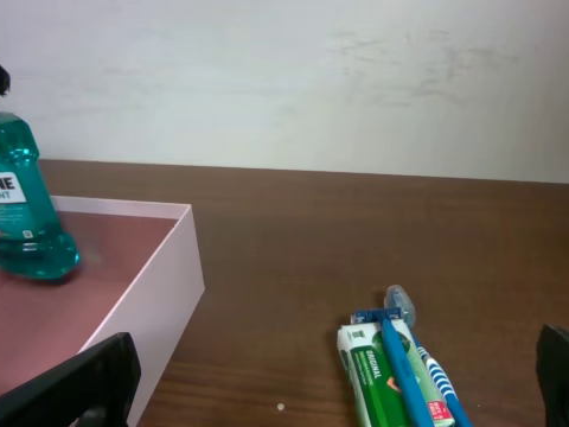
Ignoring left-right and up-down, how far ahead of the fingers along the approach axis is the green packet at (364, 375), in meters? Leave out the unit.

0.117

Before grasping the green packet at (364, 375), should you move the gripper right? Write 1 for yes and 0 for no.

1

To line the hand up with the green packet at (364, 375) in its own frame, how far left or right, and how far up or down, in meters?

0.027 to the right and 0.135 down

